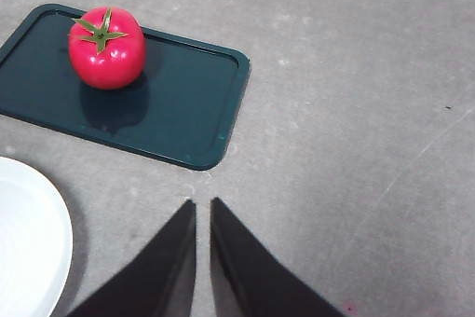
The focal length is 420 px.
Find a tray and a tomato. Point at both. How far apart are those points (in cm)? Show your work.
Tray: pixel (173, 116), depth ~ 43.4 cm
Tomato: pixel (105, 41), depth ~ 40.4 cm
Offset in the image plane ~ 9.6 cm
Depth offset = 43.4 - 40.4 = 3.0 cm
Distance = sqrt(offset in the image plane**2 + depth offset**2) = sqrt(9.6**2 + 3.0**2) = 10.1 cm
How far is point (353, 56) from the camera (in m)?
0.512
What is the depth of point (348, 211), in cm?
38.8
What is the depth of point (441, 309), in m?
0.341
